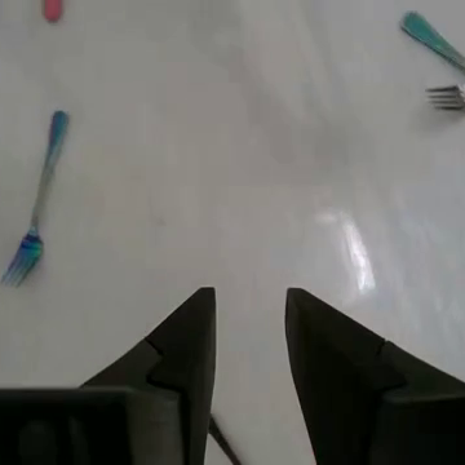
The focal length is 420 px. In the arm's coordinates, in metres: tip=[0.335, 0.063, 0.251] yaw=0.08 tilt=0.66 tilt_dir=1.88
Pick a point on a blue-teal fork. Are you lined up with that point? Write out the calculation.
Blue-teal fork: at (31, 247)
Spot straight below the gripper: (281, 338)
Error right in the picture ≈ -0.234 m
Error up in the picture ≈ 0.086 m
Picture right, in the arm's axes = (cos(yaw), sin(yaw)) = (cos(0.08), sin(0.08)) = (0.997, 0.080)
Picture up, in the arm's axes = (-sin(yaw), cos(yaw)) = (-0.080, 0.997)
Move = error right × picture right + error up × picture up = -0.234 × (0.997, 0.080) + 0.086 × (-0.080, 0.997) = (-0.240, 0.067) m
New position = tip + move = (0.335, 0.063) + (-0.240, 0.067) = (0.095, 0.130) m
Distance to move = √((-0.240)² + 0.067²) = 0.249 m
Lined up (within 0.02 m)? 0.249 ≥ 0.02, so no
